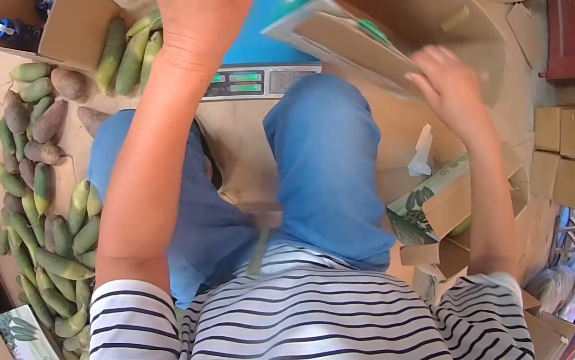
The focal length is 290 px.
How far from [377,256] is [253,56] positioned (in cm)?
47.8

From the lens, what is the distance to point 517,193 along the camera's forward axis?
2.067ft

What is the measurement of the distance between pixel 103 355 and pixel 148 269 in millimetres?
106

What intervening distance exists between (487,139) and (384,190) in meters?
0.57

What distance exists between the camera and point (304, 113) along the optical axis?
0.32 meters

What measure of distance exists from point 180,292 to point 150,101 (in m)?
0.31

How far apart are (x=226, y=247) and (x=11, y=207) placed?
84.6 cm

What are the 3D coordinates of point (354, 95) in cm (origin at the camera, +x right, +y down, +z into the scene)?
(8.1, -10.0, 32.6)

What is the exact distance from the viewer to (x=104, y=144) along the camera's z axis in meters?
0.25

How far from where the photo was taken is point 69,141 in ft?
2.20

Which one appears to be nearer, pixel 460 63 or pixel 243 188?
pixel 460 63

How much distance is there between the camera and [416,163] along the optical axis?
813 millimetres

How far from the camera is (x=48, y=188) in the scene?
2.197ft

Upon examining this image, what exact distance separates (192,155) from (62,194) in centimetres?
69.2

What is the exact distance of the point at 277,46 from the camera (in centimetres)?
56.0

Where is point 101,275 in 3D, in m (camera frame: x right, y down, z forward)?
(-0.186, 0.106, 0.237)

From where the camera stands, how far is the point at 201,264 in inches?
14.37

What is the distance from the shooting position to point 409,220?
27.05 inches

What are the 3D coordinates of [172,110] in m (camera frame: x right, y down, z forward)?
(-0.086, -0.050, 0.197)
